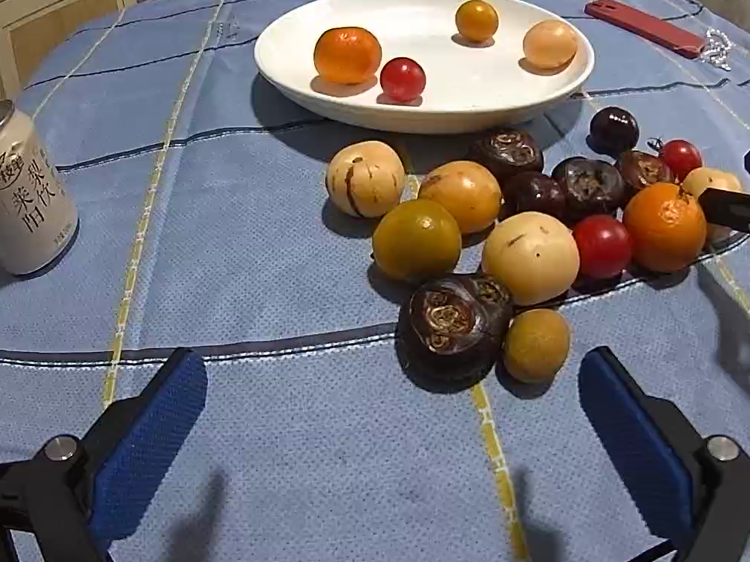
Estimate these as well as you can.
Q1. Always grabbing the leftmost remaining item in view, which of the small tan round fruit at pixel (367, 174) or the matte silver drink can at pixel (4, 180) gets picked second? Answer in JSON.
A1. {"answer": "the small tan round fruit"}

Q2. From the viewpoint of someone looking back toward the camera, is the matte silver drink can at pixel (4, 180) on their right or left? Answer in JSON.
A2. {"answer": "right"}

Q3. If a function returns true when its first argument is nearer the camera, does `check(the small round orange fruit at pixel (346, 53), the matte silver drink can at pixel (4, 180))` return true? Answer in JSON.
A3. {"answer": "no"}

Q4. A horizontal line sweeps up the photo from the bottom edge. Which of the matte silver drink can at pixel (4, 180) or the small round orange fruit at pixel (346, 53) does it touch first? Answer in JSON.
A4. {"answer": "the matte silver drink can"}

